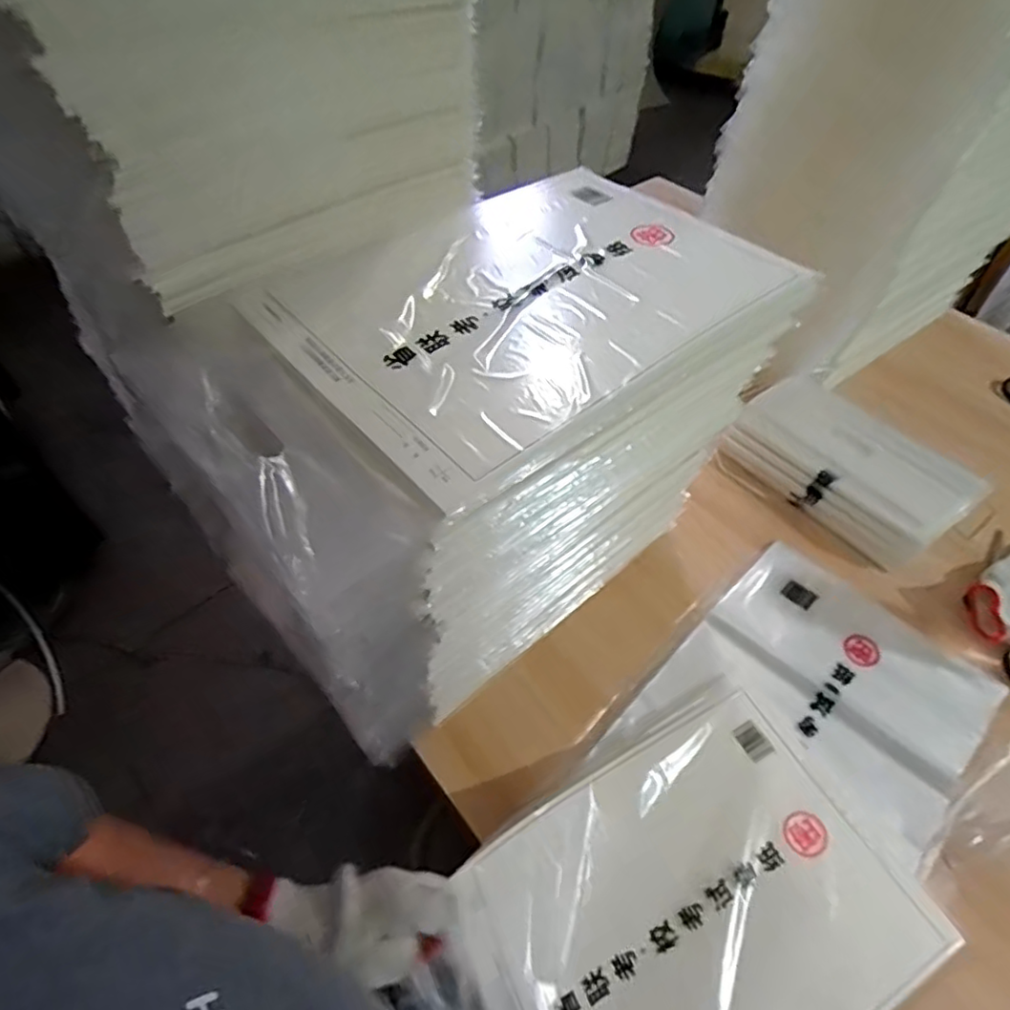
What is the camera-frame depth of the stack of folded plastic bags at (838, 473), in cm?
81.6
